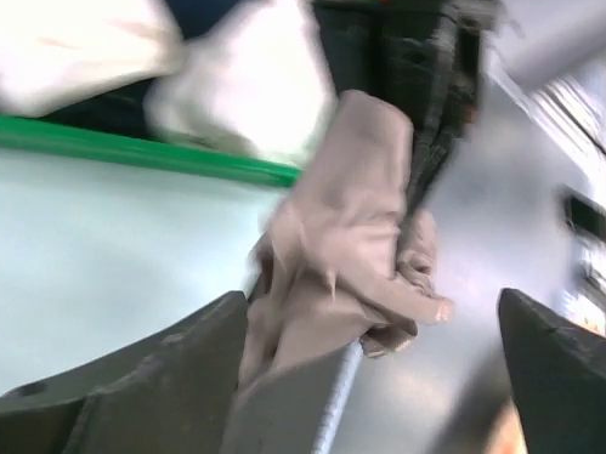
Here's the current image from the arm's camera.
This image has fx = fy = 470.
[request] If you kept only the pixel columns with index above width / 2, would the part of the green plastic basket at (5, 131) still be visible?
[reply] No.
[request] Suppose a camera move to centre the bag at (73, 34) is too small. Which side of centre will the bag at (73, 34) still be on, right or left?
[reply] Left.
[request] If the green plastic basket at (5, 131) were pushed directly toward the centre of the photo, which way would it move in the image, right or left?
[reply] Right.
